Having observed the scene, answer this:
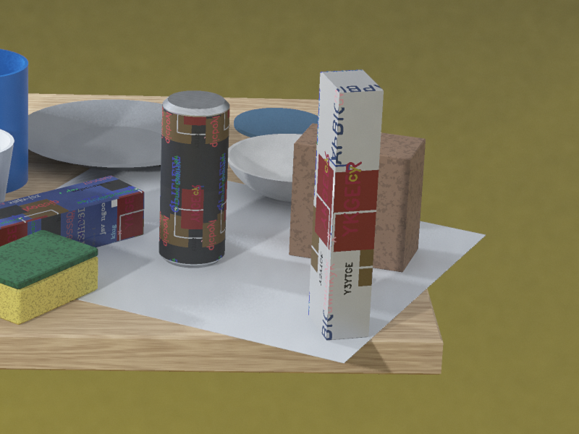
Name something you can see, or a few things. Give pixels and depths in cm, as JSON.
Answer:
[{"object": "sponge", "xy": [44, 275], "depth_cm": 171.8}, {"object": "plate", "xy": [99, 134], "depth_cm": 210.0}]

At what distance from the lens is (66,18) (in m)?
4.685

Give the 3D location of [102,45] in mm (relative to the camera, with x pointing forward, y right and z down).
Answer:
(4526, -370, -340)

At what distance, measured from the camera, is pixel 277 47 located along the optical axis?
4563 mm

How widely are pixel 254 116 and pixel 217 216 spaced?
0.365 metres

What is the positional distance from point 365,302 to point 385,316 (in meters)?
0.053

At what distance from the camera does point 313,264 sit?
5.664 feet

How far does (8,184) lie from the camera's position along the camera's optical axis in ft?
6.436

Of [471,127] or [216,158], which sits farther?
[471,127]

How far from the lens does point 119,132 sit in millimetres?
2108

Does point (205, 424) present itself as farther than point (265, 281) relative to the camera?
Yes

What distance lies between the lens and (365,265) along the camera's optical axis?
169.4 cm

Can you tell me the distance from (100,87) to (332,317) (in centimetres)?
263.0

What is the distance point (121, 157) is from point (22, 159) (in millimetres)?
111

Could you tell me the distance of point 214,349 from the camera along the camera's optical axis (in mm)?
1710

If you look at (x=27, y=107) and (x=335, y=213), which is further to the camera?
(x=27, y=107)

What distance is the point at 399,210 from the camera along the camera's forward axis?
181.8 cm

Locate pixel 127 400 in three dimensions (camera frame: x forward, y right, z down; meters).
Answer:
(3.064, -0.217, 0.245)
